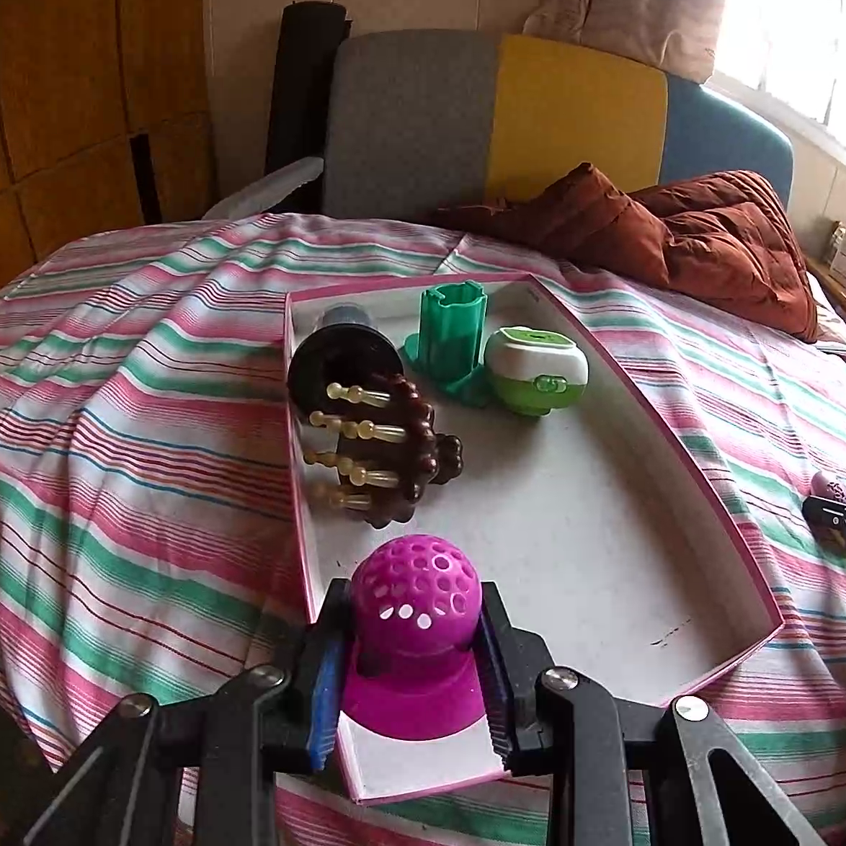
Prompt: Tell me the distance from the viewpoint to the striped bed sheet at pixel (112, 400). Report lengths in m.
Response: 0.245

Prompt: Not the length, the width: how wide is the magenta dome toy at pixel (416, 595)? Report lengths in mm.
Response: 27

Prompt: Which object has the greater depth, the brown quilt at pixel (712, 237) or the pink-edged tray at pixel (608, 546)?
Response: brown quilt

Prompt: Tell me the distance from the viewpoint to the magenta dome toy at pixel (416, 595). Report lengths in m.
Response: 0.093

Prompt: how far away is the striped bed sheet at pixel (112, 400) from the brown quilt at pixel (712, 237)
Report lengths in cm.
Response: 64.0

